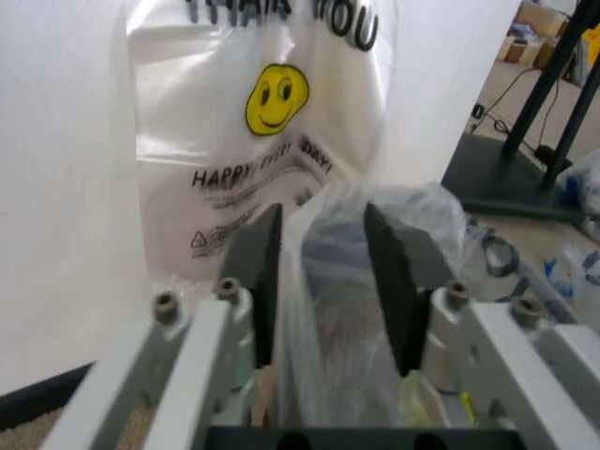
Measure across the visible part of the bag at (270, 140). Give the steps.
Physical span ≈ 25.7 cm
Endpoints: (137, 140), (379, 140)
Span in the image = 379 - 137 = 242 px
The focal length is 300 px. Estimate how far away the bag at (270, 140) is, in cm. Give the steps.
Depth = focal length × physical span / span in the image = 300 × 25.7 / 242 = 31.9 cm
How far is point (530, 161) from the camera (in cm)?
135.3
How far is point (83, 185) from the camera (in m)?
0.311
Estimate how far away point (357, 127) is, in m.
0.358
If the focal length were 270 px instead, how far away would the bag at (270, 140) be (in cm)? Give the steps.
Depth = focal length × physical span / span in the image = 270 × 25.7 / 242 = 28.7 cm
